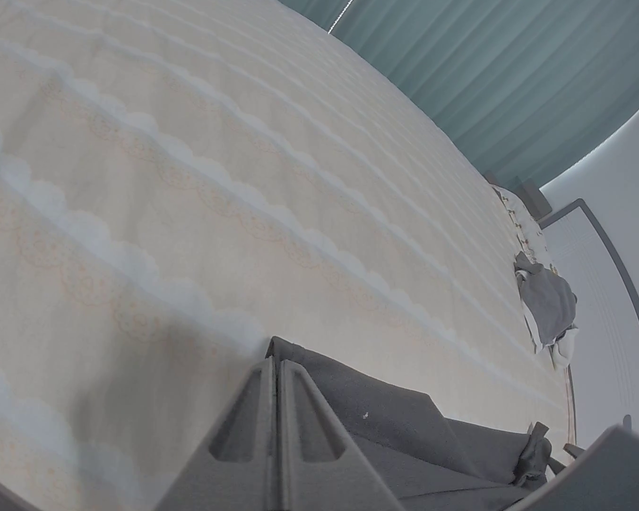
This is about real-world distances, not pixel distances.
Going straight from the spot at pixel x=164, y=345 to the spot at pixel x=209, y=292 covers 3.2 centimetres.
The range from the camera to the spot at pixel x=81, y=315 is 6.7 centimetres.
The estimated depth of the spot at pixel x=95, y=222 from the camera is 8.2 centimetres.
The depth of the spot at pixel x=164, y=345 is 8.5 centimetres.
